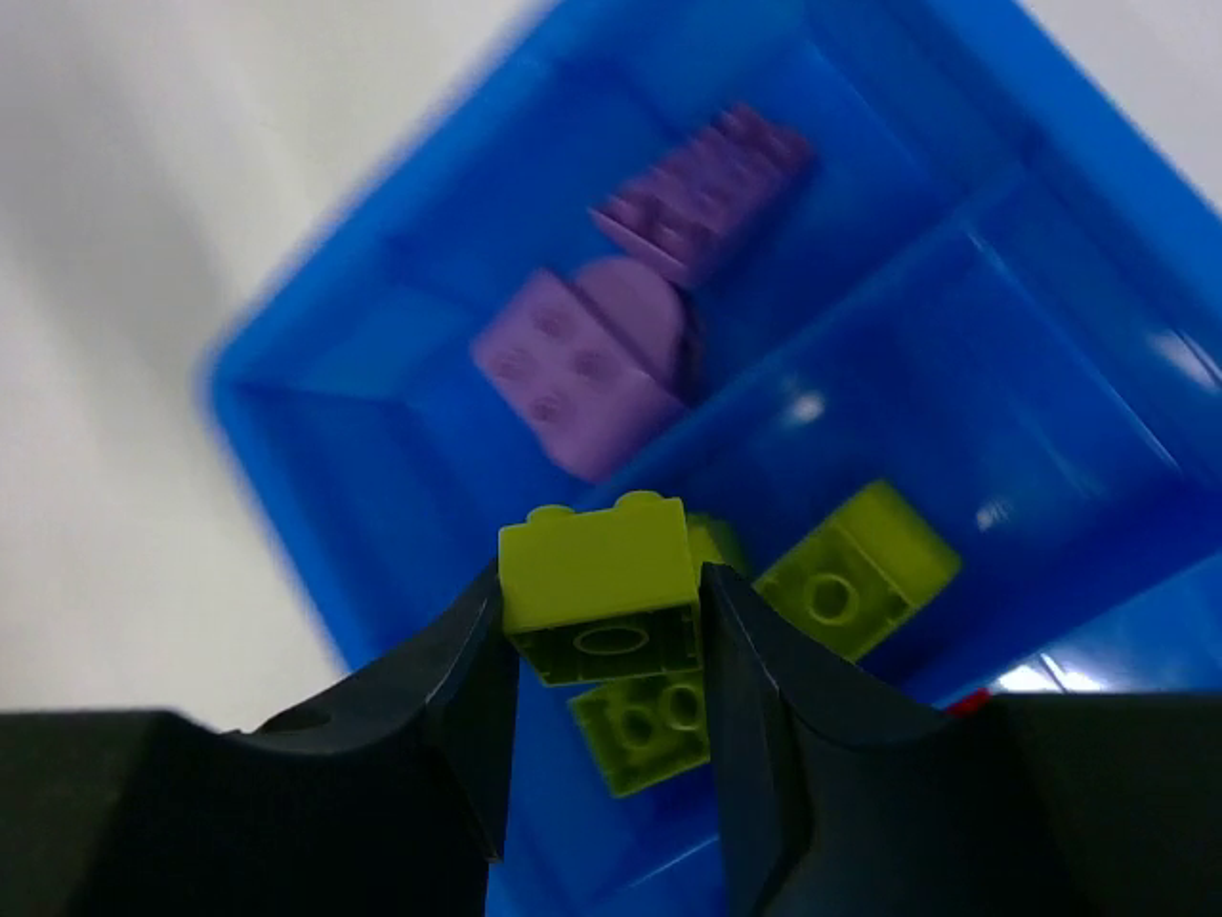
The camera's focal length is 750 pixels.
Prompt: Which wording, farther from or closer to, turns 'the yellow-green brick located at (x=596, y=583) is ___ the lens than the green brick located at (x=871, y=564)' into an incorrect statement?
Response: farther from

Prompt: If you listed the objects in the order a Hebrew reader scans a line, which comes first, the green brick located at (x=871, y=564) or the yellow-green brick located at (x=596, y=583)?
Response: the green brick

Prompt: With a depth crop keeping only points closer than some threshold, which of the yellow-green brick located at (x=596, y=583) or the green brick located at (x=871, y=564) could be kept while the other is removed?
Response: the yellow-green brick

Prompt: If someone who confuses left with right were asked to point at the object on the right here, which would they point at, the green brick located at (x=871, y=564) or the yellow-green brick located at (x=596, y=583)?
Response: the yellow-green brick

